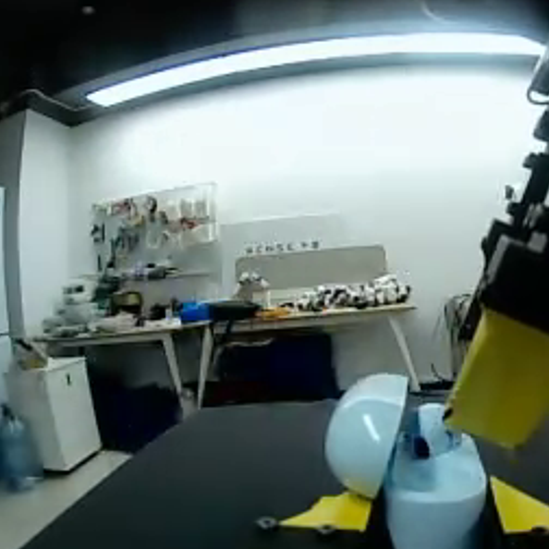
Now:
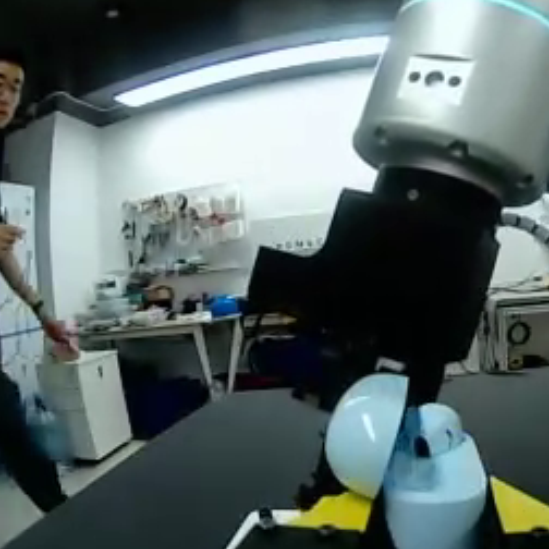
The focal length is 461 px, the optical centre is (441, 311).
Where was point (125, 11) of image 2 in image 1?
[100, 8]
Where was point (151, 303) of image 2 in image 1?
[119, 309]
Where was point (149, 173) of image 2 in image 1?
[120, 174]
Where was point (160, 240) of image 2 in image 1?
[129, 244]
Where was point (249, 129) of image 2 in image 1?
[221, 131]
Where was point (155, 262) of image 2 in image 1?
[124, 266]
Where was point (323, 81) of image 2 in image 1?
[304, 83]
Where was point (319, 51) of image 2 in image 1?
[294, 52]
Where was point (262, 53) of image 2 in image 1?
[239, 52]
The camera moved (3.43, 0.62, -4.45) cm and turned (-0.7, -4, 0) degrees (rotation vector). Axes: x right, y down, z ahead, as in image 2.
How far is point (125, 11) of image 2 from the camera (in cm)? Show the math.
In image 1: (100, 8)
Lens distortion: too large to triangulate
Depth ≈ 232.5 cm
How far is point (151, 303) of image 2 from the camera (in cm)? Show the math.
In image 1: (119, 309)
Lens distortion: too large to triangulate
Depth ≈ 304.1 cm
